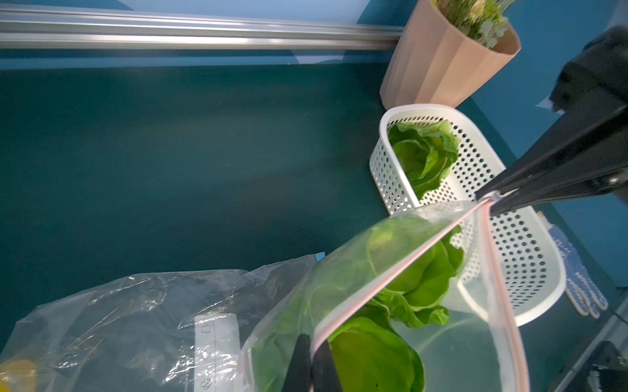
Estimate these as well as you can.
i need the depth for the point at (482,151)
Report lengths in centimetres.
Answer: It's roughly 42.0 centimetres from the lens.
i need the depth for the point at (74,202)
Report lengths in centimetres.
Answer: It's roughly 27.4 centimetres from the lens.
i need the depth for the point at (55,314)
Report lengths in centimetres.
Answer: It's roughly 23.1 centimetres from the lens.
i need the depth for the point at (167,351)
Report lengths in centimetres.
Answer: It's roughly 24.4 centimetres from the lens.
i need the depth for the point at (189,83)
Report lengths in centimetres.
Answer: It's roughly 38.5 centimetres from the lens.
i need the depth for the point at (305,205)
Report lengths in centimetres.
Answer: It's roughly 35.6 centimetres from the lens.
